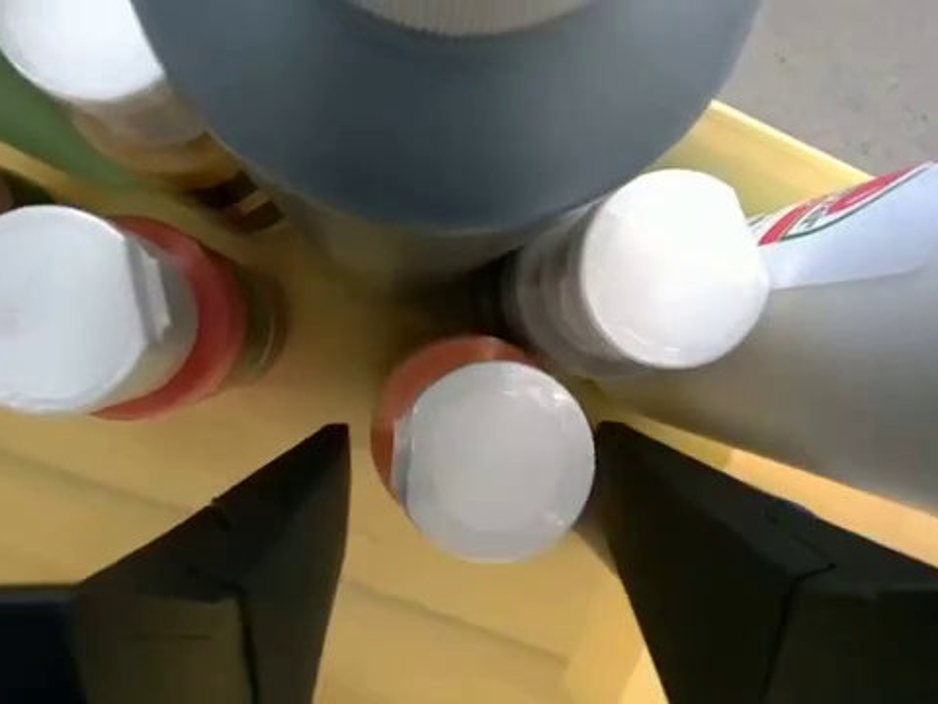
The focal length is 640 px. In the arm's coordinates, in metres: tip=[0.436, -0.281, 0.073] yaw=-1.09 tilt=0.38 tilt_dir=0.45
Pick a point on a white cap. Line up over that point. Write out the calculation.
White cap: pixel (489, 460)
Where the gripper would land: (488, 453)
Error right in the image ~ -0.003 m
Error up in the image ~ 0.003 m
Image right, in the arm's axes = (cos(yaw), sin(yaw)) = (cos(-1.09), sin(-1.09)) = (0.462, -0.887)
Image up, in the arm's axes = (-sin(yaw), cos(yaw)) = (0.887, 0.462)
Move = error right * image right + error up * image up = -0.003 * (0.462, -0.887) + 0.003 * (0.887, 0.462) = (0.001, 0.004) m
New position = tip + move = (0.436, -0.281) + (0.001, 0.004) = (0.437, -0.277) m
Distance to move = sqrt(0.001**2 + 0.004**2) = 0.004 m
Lined up to begin with (within 0.02 m)? 0.004 < 0.02, so yes
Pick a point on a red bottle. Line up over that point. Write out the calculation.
Red bottle: pixel (61, 315)
Where the gripper would land: (488, 453)
Error right in the image ~ -0.056 m
Error up in the image ~ 0.022 m
Image right, in the arm's axes = (cos(yaw), sin(yaw)) = (cos(-1.09), sin(-1.09)) = (0.462, -0.887)
Image up, in the arm's axes = (-sin(yaw), cos(yaw)) = (0.887, 0.462)
Move = error right * image right + error up * image up = -0.056 * (0.462, -0.887) + 0.022 * (0.887, 0.462) = (-0.006, 0.060) m
New position = tip + move = (0.436, -0.281) + (-0.006, 0.060) = (0.430, -0.221) m
Distance to move = sqrt((-0.006)**2 + 0.060**2) = 0.060 m
Lined up to begin with (within 0.02 m)? 0.060 >= 0.02, so no
